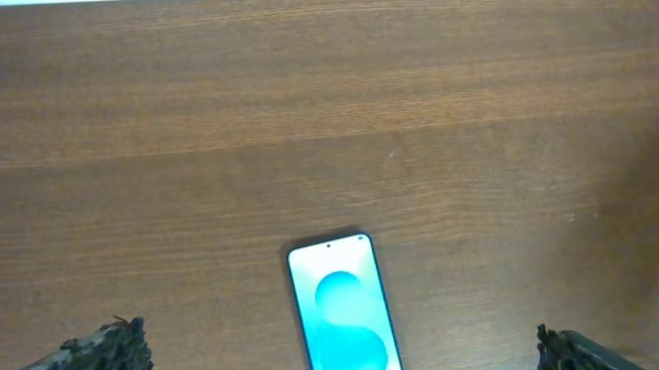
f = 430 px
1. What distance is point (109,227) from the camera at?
It's 37.3 cm away.
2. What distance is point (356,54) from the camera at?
It's 41.4 cm away.
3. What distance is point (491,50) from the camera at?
It's 42.4 cm away.
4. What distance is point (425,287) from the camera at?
It's 38.0 cm away.
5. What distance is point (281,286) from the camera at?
It's 37.3 cm away.
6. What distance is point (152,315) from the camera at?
It's 36.2 cm away.
